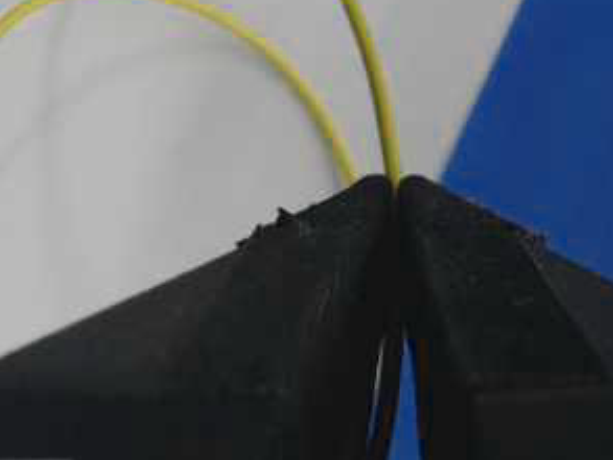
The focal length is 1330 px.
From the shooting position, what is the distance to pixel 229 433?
0.07m

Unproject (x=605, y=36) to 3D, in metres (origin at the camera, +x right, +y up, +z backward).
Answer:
(0.066, 0.042, -0.287)

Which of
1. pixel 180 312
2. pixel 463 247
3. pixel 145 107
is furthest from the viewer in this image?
pixel 145 107

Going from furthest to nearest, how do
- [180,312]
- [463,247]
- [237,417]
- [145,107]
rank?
[145,107]
[463,247]
[180,312]
[237,417]

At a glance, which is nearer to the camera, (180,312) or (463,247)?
(180,312)

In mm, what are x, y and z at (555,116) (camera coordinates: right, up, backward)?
(53, 24, -283)

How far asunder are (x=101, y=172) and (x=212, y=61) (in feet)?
0.10

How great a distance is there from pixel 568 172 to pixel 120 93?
3.82 inches

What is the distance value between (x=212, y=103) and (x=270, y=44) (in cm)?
1.7

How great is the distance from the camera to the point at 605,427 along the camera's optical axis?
2.90 inches

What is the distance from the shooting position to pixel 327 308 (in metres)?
0.10

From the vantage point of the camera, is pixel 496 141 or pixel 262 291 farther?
pixel 496 141

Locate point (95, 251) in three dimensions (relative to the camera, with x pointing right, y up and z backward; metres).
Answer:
(-0.040, -0.004, -0.254)

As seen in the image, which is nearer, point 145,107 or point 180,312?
point 180,312

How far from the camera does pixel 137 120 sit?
256 mm

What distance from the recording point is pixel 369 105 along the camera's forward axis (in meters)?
0.27

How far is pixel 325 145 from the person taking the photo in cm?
26.6

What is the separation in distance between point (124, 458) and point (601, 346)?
3.5cm

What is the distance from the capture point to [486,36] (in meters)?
0.28

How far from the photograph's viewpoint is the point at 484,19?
0.906 feet

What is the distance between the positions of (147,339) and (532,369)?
0.083ft

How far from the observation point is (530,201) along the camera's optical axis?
28.1 centimetres

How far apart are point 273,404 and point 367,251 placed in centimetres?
5.7
